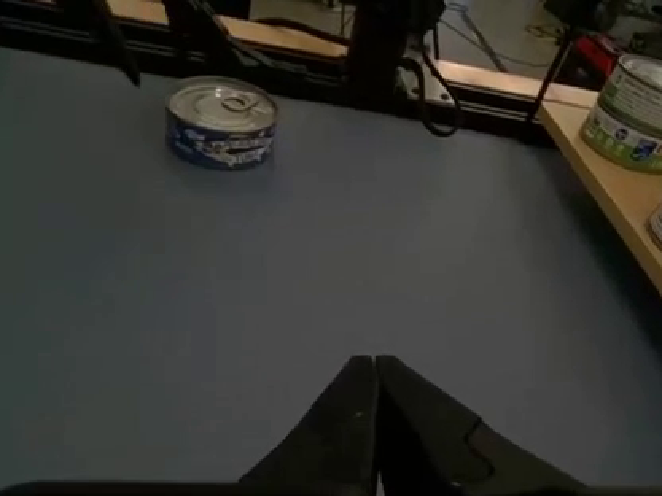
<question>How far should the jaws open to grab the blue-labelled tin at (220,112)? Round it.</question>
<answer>roughly 8 cm</answer>
